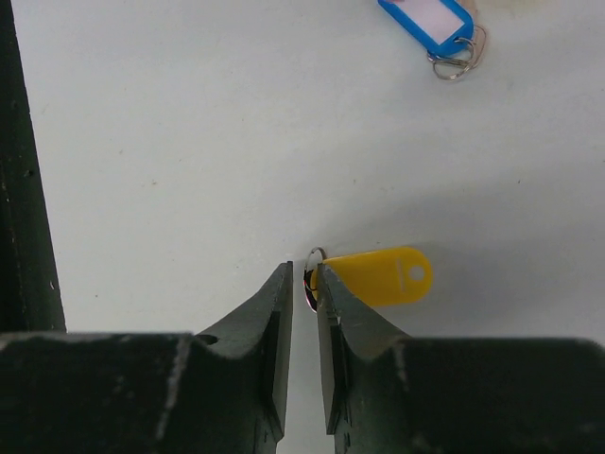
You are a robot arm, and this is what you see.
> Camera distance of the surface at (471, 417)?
30 millimetres from the camera.
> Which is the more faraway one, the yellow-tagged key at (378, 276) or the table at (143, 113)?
The table sits farther back.
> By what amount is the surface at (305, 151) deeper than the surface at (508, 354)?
129 millimetres behind.
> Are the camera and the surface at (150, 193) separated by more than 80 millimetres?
Yes.
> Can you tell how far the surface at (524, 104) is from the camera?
The camera is 152 millimetres from the surface at (524, 104).
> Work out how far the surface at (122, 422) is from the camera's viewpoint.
Roughly 30 millimetres.
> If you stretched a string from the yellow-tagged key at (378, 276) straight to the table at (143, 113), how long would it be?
Looks like 132 millimetres.
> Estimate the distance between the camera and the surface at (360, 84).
Maybe 161 millimetres.
